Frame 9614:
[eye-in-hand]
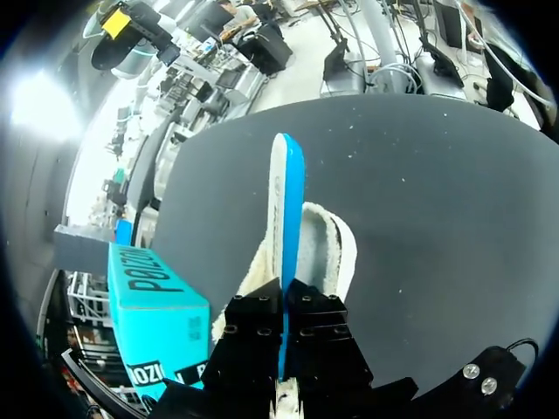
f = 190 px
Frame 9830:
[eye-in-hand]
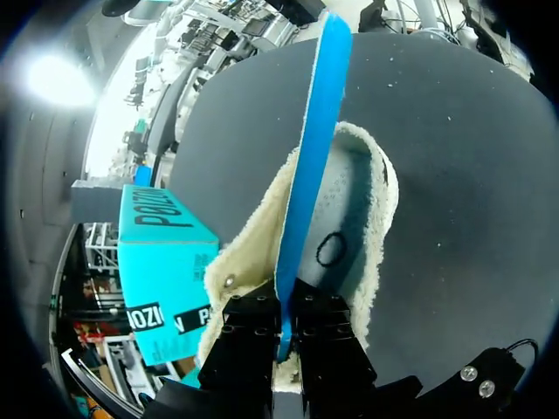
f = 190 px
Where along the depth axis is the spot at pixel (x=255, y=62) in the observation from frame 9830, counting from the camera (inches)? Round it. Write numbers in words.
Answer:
Eleven inches.
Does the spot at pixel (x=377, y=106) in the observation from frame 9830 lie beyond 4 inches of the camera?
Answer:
Yep.
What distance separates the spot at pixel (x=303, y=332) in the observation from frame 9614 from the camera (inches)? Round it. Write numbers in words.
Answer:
Three inches.
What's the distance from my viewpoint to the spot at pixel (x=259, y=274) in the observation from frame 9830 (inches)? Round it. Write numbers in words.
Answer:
Five inches.
